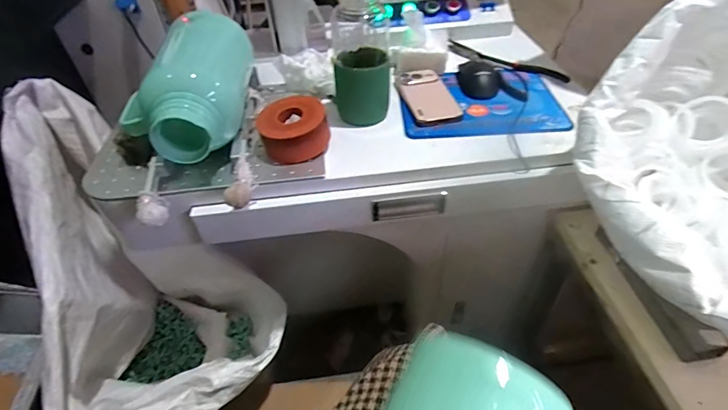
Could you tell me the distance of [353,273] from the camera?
3.539 feet

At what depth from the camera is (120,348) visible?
0.963 metres

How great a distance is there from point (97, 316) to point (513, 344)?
2.715 feet

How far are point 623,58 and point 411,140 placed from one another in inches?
11.13

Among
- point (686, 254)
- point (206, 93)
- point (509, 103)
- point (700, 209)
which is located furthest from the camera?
point (509, 103)

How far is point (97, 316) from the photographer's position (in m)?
0.764

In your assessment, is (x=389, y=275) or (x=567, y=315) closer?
(x=567, y=315)

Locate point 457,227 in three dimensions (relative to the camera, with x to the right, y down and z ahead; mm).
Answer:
(159, 39, 688)

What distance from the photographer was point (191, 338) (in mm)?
1033

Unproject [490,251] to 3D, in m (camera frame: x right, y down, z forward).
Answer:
(0.230, 0.084, 0.735)

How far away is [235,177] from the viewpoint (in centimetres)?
52.5

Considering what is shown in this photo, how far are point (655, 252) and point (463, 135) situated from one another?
0.319 m

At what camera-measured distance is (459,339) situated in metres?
0.342

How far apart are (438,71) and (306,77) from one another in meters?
0.251

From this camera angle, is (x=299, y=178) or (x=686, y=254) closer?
(x=686, y=254)

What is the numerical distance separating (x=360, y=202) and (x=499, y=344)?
50.3 cm

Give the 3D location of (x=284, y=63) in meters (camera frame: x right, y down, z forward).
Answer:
(-0.140, -0.247, 0.708)

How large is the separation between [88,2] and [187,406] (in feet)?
4.674

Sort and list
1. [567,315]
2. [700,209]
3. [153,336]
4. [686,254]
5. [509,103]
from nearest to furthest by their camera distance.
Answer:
1. [686,254]
2. [700,209]
3. [509,103]
4. [567,315]
5. [153,336]

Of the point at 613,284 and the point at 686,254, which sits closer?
the point at 686,254

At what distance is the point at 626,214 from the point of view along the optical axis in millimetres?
392

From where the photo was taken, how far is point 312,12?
83.7cm

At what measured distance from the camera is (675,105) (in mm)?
478
